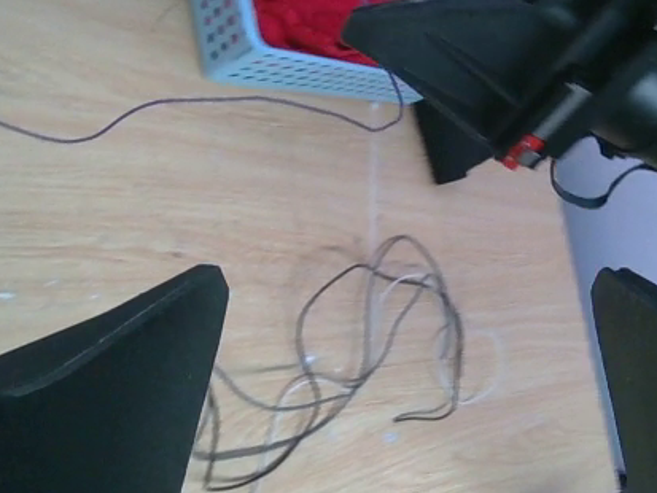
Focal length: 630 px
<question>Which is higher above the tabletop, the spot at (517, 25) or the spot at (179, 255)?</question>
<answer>spot at (517, 25)</answer>
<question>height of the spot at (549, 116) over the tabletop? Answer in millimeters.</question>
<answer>309</answer>
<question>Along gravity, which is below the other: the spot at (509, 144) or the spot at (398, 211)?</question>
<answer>spot at (398, 211)</answer>
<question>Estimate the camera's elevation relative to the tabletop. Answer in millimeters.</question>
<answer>415</answer>
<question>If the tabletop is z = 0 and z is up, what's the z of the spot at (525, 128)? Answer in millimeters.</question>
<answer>297</answer>
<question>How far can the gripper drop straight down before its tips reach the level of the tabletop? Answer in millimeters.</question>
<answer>312</answer>
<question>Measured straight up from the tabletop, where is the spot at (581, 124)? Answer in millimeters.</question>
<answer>318</answer>
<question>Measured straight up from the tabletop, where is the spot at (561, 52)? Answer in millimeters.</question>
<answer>322</answer>
